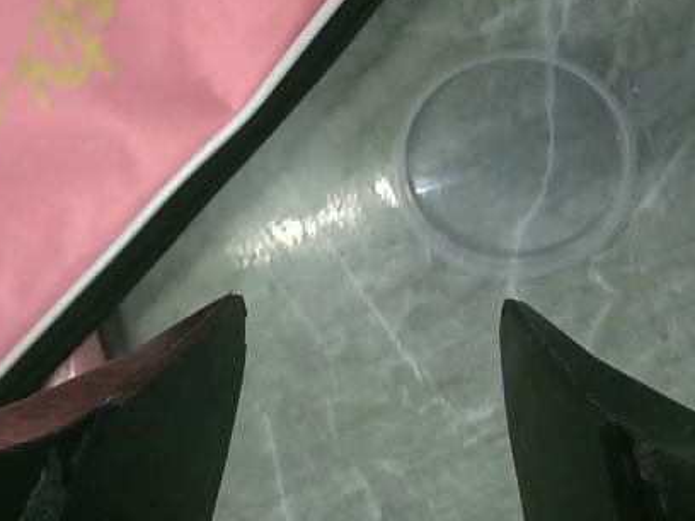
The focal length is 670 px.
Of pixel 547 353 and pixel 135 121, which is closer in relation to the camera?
pixel 547 353

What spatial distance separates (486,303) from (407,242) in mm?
32

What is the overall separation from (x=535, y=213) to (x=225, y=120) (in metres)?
0.093

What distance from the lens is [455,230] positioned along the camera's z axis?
0.201m

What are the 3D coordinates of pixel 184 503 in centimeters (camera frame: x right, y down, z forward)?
(-2.6, 3.8, 10.9)

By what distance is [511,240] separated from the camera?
19.9 cm

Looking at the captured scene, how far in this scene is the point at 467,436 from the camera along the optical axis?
0.772 feet

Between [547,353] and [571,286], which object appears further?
[571,286]

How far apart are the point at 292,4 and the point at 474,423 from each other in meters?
0.152

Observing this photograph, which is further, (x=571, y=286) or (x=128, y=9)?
(x=571, y=286)

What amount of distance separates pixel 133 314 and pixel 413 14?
138mm

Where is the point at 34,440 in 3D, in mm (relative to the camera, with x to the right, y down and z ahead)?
(-33, 19, 75)

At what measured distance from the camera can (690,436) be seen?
72 millimetres

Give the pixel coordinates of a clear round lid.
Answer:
[518,159]

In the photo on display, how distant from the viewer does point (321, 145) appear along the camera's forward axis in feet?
0.647

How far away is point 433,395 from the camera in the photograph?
0.755 feet

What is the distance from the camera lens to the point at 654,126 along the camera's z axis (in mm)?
176

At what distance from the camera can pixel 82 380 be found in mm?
100
